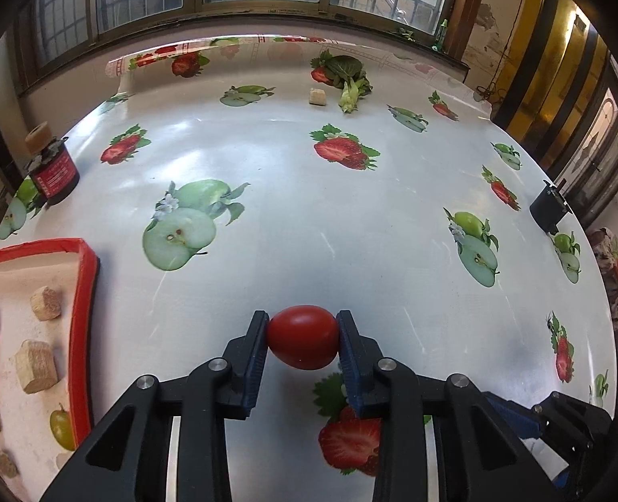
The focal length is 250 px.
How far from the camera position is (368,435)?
112 mm

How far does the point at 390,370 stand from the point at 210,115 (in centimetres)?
33.1

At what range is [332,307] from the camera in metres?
0.155

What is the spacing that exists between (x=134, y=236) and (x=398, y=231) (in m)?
0.217

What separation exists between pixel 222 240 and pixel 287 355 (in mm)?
101

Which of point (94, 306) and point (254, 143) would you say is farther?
point (254, 143)

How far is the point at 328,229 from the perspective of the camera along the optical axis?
0.189 meters

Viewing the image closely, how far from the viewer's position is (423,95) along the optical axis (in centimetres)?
42.4

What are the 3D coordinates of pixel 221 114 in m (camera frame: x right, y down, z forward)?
(-0.113, -0.180, 0.274)

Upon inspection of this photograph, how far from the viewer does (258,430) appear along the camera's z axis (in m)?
0.107

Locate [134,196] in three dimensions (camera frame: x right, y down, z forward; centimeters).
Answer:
(-16.0, -5.0, 18.2)

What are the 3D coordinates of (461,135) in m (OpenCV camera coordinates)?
(0.293, -0.222, 0.370)

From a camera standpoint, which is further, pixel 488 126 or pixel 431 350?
pixel 488 126

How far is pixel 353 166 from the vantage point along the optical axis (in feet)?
0.785

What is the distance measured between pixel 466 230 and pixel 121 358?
0.313 meters

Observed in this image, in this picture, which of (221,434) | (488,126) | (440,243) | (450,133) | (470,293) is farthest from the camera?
(488,126)

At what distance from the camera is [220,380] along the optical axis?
0.070 metres

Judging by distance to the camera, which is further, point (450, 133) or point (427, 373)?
point (450, 133)

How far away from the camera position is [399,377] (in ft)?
0.231

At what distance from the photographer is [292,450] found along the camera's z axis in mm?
103

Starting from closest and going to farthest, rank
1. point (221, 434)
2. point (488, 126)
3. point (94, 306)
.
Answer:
point (221, 434) < point (94, 306) < point (488, 126)

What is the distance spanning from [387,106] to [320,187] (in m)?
0.279

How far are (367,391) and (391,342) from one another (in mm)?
85
